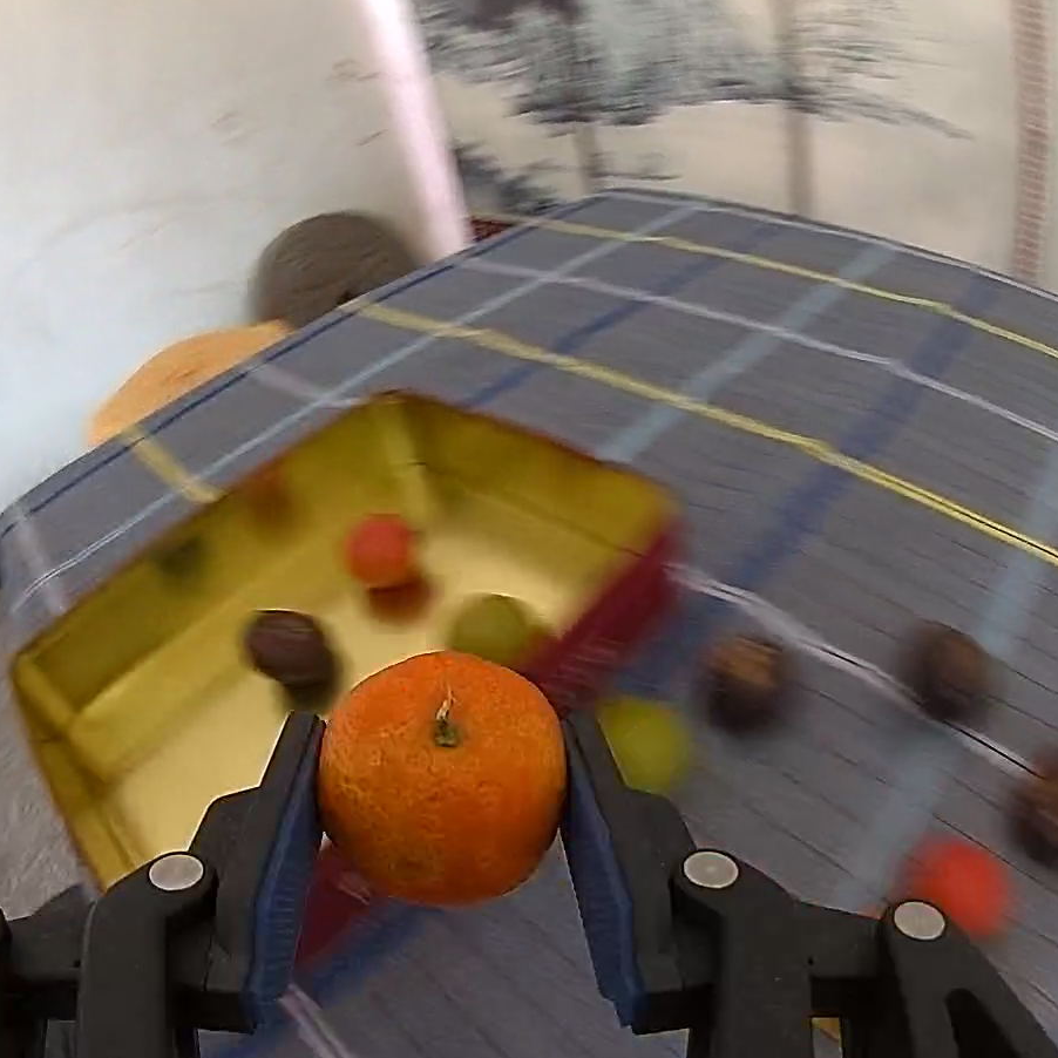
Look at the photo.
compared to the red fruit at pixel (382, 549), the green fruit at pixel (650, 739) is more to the right in this shot.
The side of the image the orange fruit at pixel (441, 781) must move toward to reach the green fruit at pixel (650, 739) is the right.
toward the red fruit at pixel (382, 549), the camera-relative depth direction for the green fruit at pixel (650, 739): farther
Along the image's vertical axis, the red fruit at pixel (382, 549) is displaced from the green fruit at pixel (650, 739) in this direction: up.
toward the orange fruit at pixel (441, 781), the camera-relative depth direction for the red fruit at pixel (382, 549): closer
